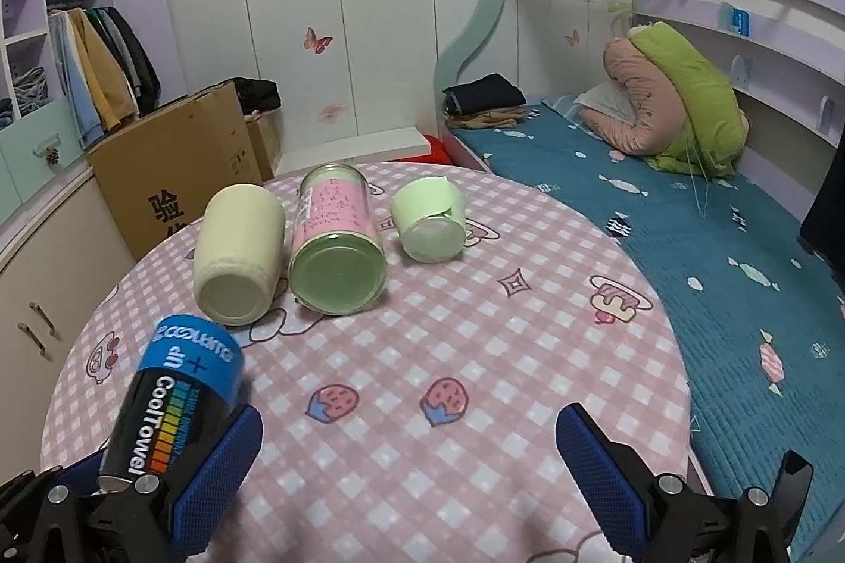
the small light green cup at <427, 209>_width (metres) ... 0.055
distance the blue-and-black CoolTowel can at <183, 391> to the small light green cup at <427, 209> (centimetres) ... 20.1
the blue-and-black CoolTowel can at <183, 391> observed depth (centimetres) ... 15.1
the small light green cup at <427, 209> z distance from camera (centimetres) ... 26.2
